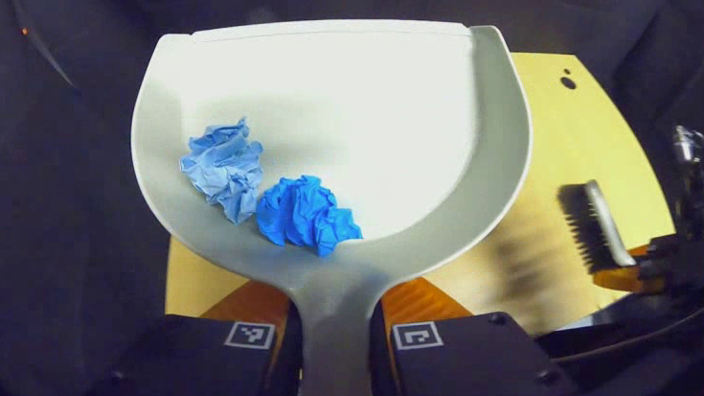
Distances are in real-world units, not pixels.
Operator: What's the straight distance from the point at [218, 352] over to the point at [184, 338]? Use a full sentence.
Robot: The distance from the point at [218, 352] to the point at [184, 338] is 1.2 cm.
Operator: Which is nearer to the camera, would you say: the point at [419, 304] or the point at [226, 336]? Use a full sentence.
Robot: Of the point at [419, 304] and the point at [226, 336], the shallower in depth is the point at [226, 336].
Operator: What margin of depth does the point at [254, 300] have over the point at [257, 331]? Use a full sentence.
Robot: The point at [254, 300] is more remote from the camera than the point at [257, 331] by 2.7 cm.
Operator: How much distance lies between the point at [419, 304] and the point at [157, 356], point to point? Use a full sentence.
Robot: distance from the point at [419, 304] to the point at [157, 356] is roughly 8.6 cm
